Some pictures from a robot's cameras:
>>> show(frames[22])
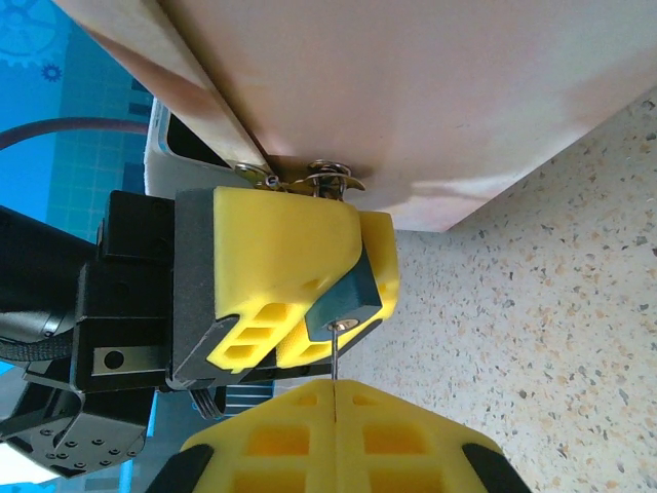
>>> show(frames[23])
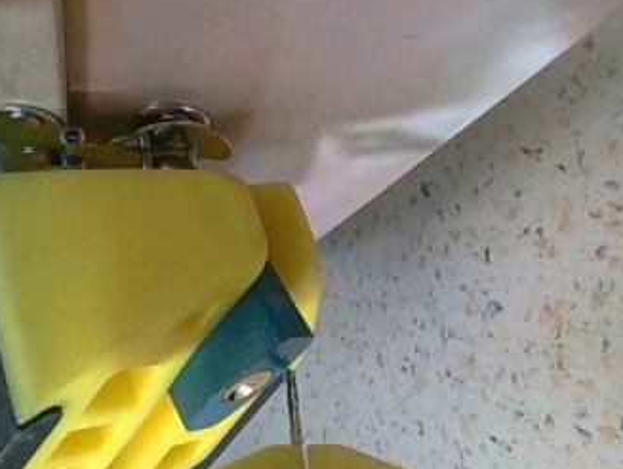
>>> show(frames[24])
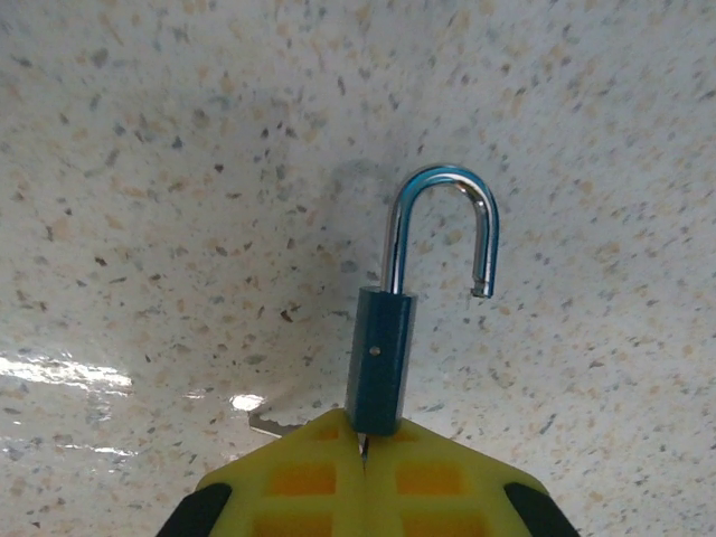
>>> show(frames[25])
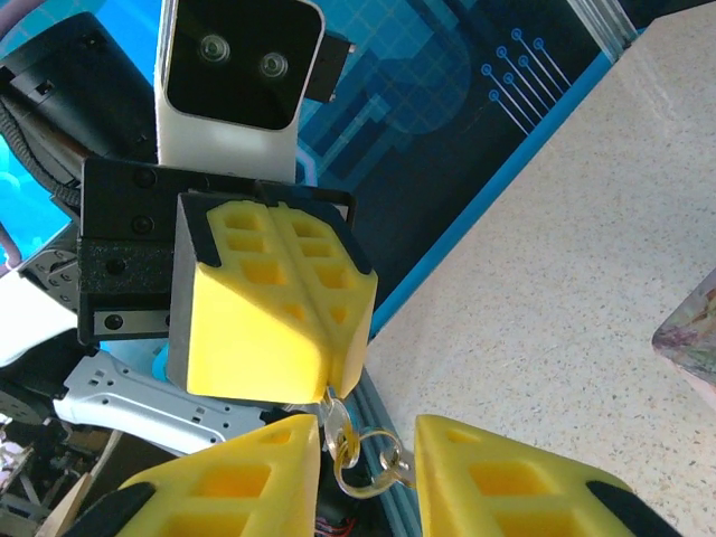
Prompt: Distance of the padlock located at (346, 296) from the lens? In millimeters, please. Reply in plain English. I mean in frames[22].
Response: About 98 millimeters from the camera.

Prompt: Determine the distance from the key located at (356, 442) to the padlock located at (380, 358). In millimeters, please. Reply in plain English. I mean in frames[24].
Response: approx 16 millimeters

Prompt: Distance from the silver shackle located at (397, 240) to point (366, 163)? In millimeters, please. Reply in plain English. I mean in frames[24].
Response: Close to 28 millimeters.

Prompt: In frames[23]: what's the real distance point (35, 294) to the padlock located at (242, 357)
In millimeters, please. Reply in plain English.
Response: My estimate is 29 millimeters.

